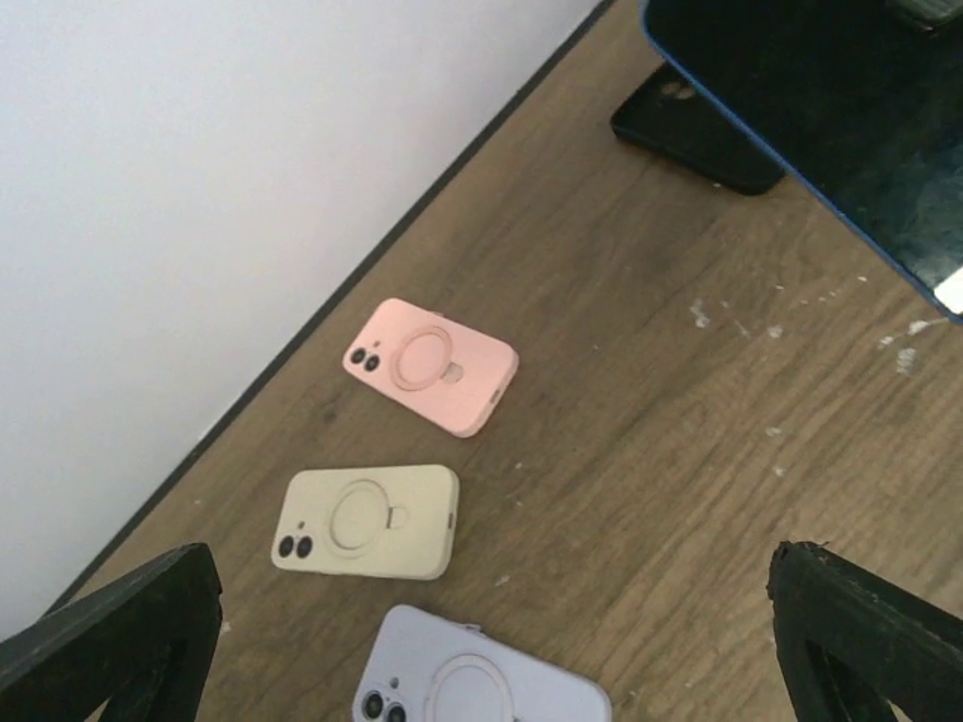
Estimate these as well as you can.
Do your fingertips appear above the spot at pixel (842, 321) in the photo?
No
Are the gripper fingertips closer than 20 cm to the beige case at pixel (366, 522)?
No
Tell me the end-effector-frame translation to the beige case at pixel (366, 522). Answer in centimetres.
Left by 8.6 cm / down by 20.4 cm / forward by 25.9 cm
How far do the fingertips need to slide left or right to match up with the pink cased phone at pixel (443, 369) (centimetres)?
Left by 3.4 cm
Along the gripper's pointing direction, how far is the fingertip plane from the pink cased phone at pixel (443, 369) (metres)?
0.332 m
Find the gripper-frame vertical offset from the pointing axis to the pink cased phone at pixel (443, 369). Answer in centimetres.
Down by 11.8 cm
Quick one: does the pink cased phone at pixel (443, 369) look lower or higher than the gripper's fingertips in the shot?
Higher
